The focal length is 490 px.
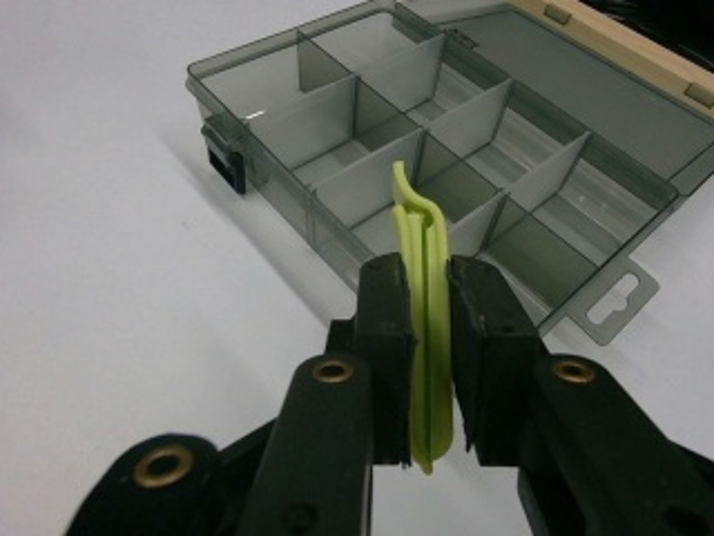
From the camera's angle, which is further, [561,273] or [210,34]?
[210,34]

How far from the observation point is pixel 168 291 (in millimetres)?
212

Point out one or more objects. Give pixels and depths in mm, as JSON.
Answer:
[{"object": "box", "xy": [282, 106], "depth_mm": 220}]

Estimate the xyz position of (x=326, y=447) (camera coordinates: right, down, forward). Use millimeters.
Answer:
(-3, 21, 56)

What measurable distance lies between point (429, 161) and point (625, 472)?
0.189m

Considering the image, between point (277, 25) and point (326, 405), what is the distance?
0.329 m

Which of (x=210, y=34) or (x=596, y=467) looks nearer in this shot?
(x=596, y=467)

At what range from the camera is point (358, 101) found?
0.244 meters

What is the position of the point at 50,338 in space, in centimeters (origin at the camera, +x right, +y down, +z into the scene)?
(-12.1, 2.8, 19.8)

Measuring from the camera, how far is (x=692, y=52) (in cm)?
152.7

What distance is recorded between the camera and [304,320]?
0.207 m

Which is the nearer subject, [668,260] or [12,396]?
[12,396]

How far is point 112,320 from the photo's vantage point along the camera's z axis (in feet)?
0.668

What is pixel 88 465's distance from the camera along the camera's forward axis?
6.79 inches

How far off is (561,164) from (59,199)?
238 millimetres

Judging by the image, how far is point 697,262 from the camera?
0.764ft

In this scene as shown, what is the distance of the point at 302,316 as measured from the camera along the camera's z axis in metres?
0.208

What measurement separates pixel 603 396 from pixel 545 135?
0.220 metres
